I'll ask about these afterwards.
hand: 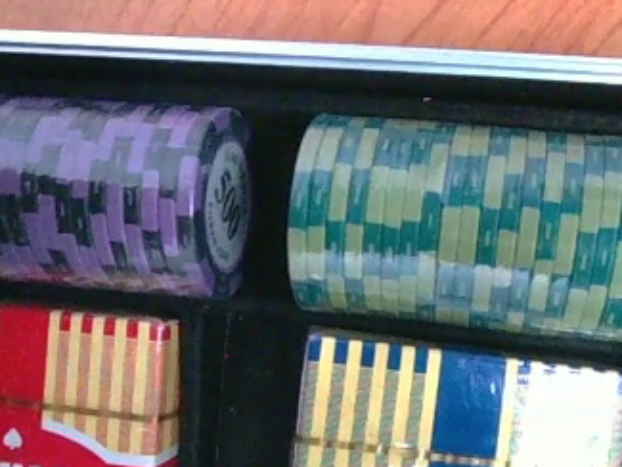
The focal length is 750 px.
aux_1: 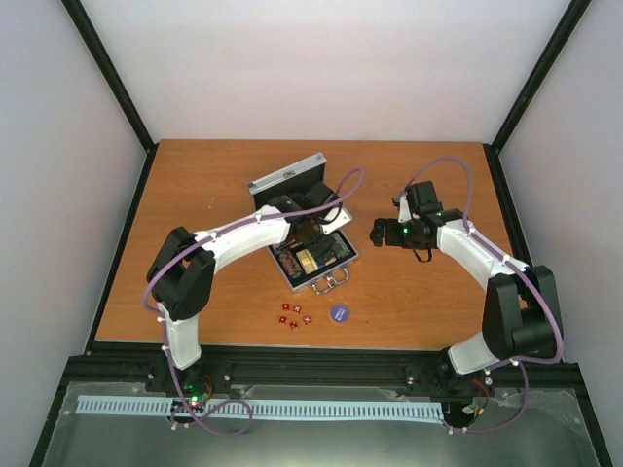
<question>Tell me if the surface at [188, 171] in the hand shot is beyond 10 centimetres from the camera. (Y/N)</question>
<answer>Y.</answer>
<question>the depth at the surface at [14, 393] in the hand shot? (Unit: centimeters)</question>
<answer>Around 16.6 centimetres.</answer>
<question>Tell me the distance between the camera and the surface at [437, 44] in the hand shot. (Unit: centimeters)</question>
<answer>It's roughly 17.7 centimetres from the lens.</answer>
